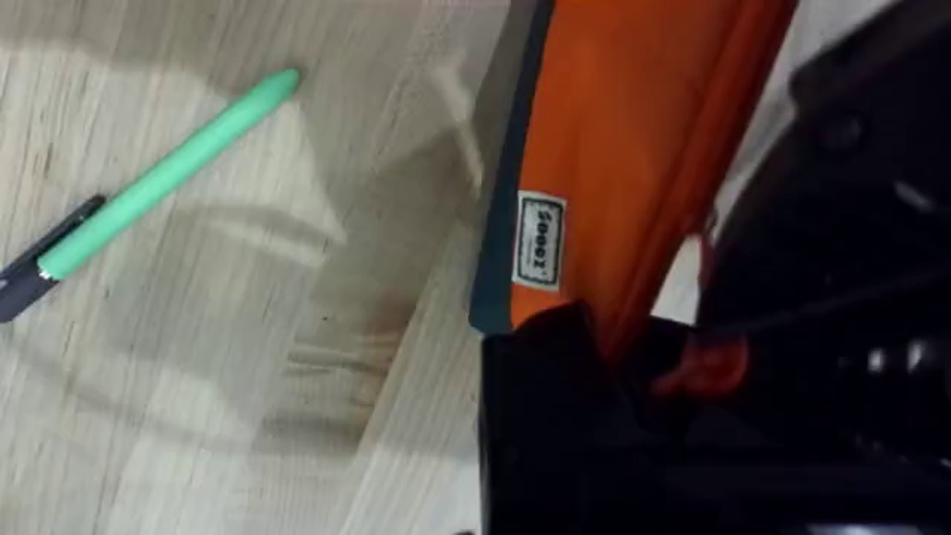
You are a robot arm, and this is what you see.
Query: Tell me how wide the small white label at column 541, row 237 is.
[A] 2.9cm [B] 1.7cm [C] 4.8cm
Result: B
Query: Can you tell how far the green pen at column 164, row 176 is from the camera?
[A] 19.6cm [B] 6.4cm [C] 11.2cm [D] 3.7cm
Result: A
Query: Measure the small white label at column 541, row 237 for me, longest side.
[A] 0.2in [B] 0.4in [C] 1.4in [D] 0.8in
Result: C
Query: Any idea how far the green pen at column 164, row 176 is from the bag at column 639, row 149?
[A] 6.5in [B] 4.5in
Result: A
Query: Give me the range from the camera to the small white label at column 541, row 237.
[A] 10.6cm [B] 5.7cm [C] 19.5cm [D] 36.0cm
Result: C
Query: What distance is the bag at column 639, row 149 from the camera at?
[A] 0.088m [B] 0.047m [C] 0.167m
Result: C
